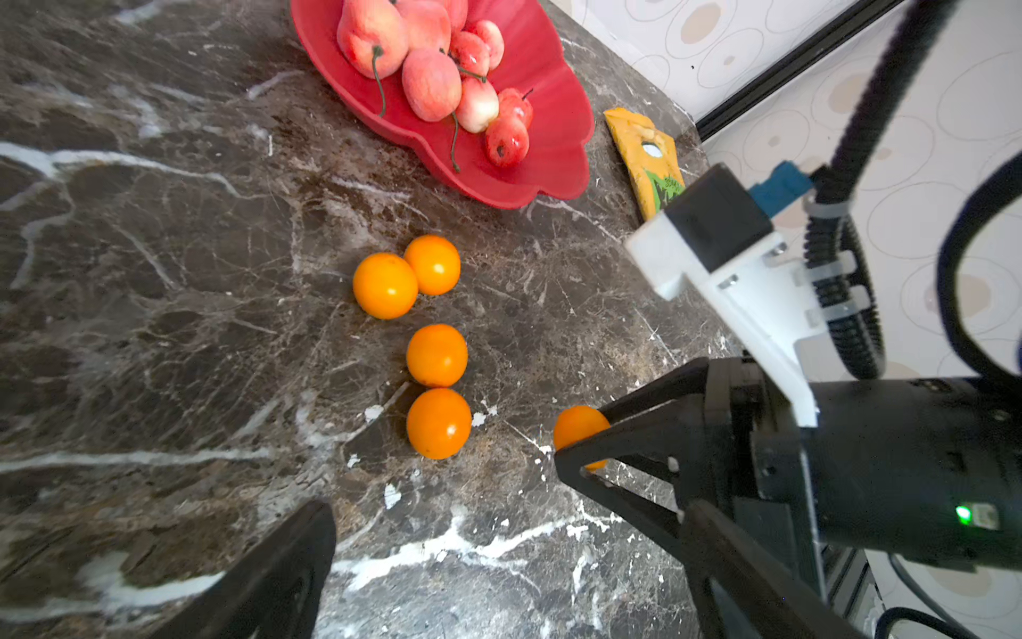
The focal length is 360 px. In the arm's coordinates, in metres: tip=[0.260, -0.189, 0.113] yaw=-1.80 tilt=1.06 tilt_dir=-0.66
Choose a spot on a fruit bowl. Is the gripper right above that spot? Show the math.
Fruit bowl: at (551, 171)
Spot straight below the gripper: (375, 512)
Error right in the image: about 0.095 m
Error up in the image: about 0.231 m
Image right, in the arm's axes = (cos(yaw), sin(yaw)) = (cos(-1.80), sin(-1.80)) = (-0.227, -0.974)
Image up, in the arm's axes = (-sin(yaw), cos(yaw)) = (0.974, -0.227)
Move = error right * image right + error up * image up = 0.095 * (-0.227, -0.974) + 0.231 * (0.974, -0.227) = (0.203, -0.145) m
Target = tip + move = (0.260, -0.189) + (0.203, -0.145) = (0.463, -0.334) m
Distance to move = sqrt(0.203^2 + (-0.145)^2) = 0.249 m
Lined up (within 0.02 m)? 0.249 >= 0.02, so no
